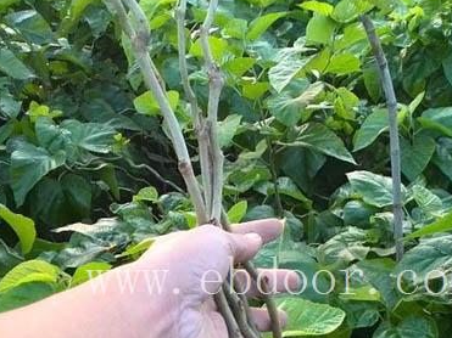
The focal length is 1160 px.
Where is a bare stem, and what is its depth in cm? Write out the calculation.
Position in the image: (392, 129)
Opposite edges: (366, 15), (402, 255)
Size in the image = sqrt((402 - 366)^2 + (255 - 15)^2) = 243 px
Physical size: about 26.5 cm
Depth = focal length * physical size / size in the image = 1160 * 26.5 / 243 = 126.5 cm
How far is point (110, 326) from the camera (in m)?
0.956
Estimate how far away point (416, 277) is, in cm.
120.5
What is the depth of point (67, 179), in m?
1.658
